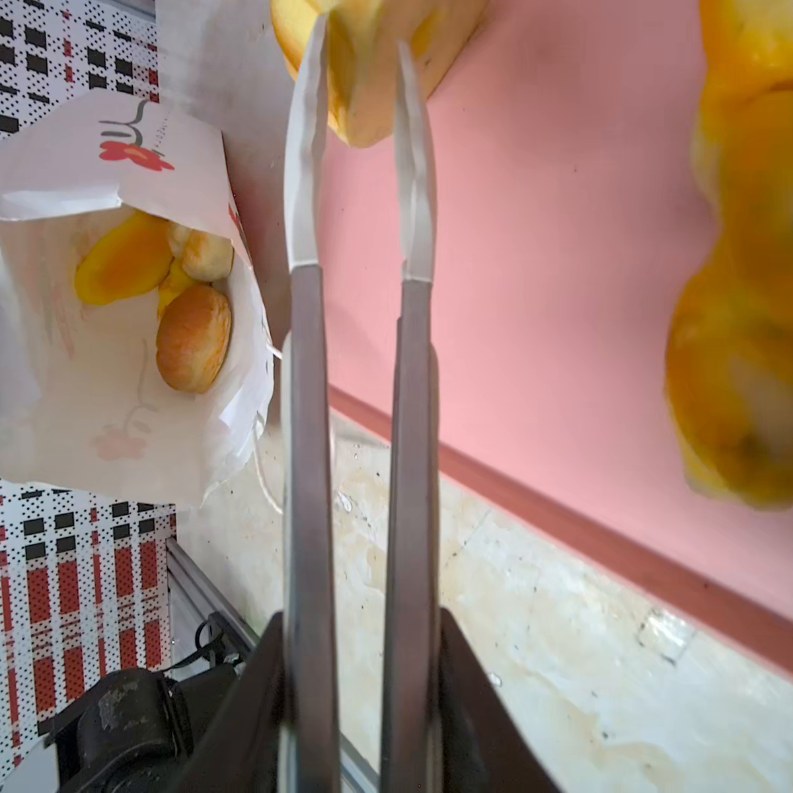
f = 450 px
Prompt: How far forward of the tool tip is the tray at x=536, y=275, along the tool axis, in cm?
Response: 11.1 cm

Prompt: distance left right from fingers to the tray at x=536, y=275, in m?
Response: right 0.073 m

